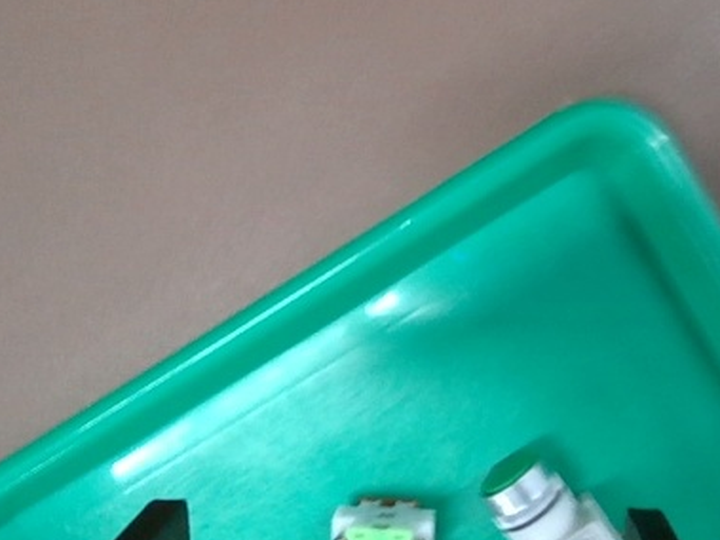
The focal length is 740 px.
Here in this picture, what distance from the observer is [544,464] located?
11.01 inches

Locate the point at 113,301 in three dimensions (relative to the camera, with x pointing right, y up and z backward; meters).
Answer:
(-0.095, -0.012, -0.302)

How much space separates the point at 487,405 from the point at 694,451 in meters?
0.082

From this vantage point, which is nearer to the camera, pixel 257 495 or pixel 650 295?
pixel 650 295

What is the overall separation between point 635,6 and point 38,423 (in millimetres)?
283

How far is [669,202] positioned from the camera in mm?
247

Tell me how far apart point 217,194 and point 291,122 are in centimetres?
4.0

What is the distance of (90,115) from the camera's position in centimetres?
29.9

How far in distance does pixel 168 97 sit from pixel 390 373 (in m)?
0.136

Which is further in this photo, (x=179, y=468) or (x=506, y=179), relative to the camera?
(x=179, y=468)

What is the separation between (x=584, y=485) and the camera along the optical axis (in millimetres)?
278

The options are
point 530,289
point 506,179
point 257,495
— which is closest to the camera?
point 506,179

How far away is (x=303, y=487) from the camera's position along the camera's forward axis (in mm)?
295

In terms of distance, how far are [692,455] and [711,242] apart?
87 millimetres

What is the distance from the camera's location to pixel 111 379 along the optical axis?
0.999 ft

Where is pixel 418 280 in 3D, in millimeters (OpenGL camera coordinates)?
(23, -4, -282)

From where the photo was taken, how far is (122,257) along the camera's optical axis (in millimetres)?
301

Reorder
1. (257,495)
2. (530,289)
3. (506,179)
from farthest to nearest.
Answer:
(257,495)
(530,289)
(506,179)

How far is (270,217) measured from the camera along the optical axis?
291 mm

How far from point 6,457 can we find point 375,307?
14.6cm

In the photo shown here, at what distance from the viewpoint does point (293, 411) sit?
0.293 m

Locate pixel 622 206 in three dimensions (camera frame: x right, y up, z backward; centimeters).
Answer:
(9.9, 2.4, -26.8)
